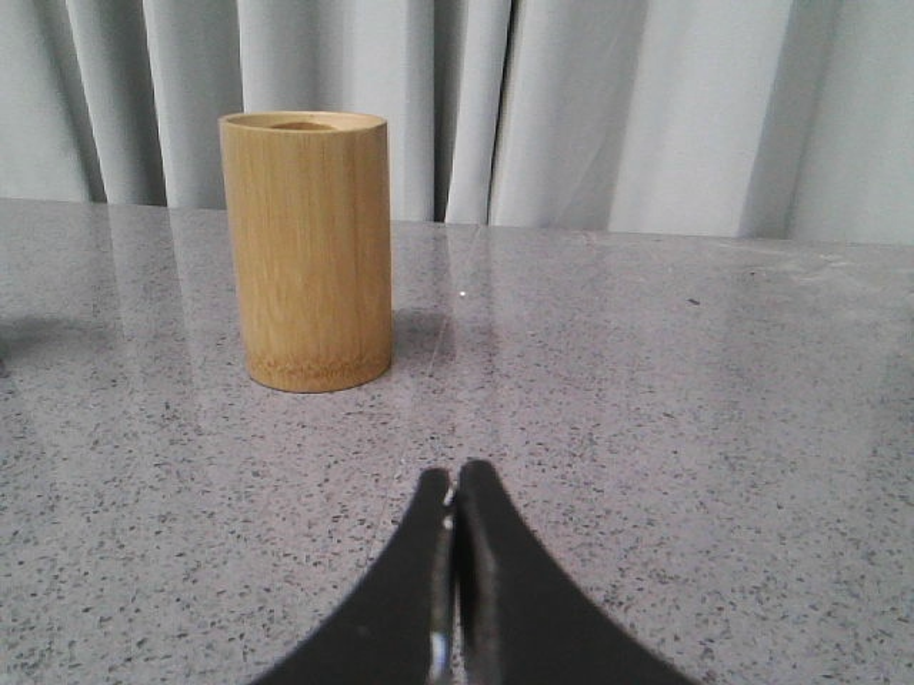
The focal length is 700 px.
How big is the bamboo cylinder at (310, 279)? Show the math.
Physical size ≈ 14.9 cm
Edge pixels: (302, 111), (316, 391)
Apparent size = √((316 − 302)² + (391 − 111)²) = 280 px
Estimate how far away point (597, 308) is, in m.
0.48
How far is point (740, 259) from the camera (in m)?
0.59
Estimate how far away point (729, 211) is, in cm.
65.9
